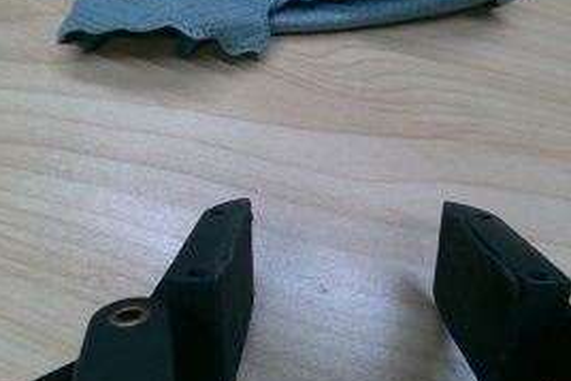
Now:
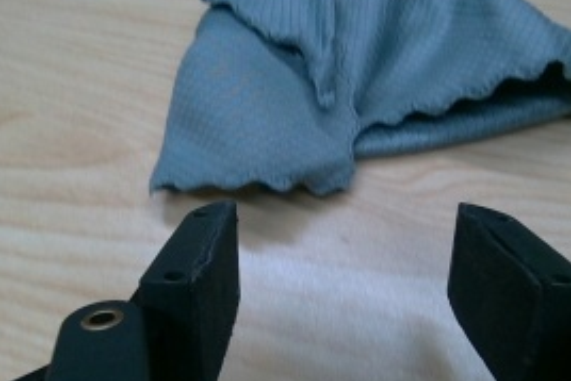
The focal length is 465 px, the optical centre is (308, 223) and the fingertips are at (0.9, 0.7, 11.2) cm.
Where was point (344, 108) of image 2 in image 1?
out of view
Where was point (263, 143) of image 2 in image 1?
out of view
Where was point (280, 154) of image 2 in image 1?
[194, 6]
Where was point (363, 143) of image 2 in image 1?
[279, 17]
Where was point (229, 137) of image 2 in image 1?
out of view
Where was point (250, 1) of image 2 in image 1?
out of view
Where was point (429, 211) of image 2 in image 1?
[339, 81]
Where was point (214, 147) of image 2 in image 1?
out of view
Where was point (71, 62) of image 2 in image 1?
out of view
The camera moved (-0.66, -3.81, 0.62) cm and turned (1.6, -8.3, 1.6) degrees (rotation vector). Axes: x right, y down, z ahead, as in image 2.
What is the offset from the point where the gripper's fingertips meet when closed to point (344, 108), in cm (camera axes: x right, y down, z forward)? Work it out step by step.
Same point in image 1: out of view, so can't triangulate
Estimated depth ≈ 14.5 cm
Right of the camera = (x - centre x) * depth / focal length = (344 - 308) * 14.5 / 465 = 1.1 cm
Down from the camera = (y - centre y) * depth / focal length = (108 - 223) * 14.5 / 465 = -3.6 cm
Offset = (right, down, depth) - fingertips = (1.1, -3.6, 14.5) - (0.9, 0.7, 11.2) = (0.2, -4.3, 3.3) cm
Is that point where the fingertips would close? no
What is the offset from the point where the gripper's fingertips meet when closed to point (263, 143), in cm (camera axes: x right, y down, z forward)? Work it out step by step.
Same point in image 1: out of view, so can't triangulate
Estimated depth ≈ 13.2 cm
Right of the camera = (x - centre x) * depth / focal length = (263 - 308) * 13.2 / 465 = -1.3 cm
Down from the camera = (y - centre y) * depth / focal length = (143 - 223) * 13.2 / 465 = -2.3 cm
Offset = (right, down, depth) - fingertips = (-1.3, -2.3, 13.2) - (0.9, 0.7, 11.2) = (-2.2, -3.0, 2.0) cm
Is that point where the fingertips would close? no
